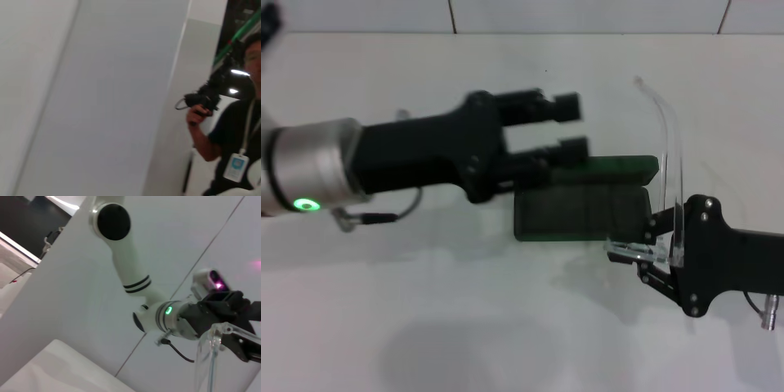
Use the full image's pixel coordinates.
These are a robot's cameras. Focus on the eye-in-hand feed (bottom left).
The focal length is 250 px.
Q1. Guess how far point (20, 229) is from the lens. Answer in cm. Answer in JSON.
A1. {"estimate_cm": 379}

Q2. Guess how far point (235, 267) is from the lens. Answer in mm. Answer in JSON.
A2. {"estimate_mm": 742}

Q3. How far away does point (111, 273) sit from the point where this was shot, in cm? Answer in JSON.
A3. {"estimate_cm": 73}

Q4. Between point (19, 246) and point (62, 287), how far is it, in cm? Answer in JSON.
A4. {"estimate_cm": 357}

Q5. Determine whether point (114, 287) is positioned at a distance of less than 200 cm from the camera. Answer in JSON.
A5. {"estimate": true}

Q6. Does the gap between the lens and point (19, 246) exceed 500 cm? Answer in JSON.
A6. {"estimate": false}

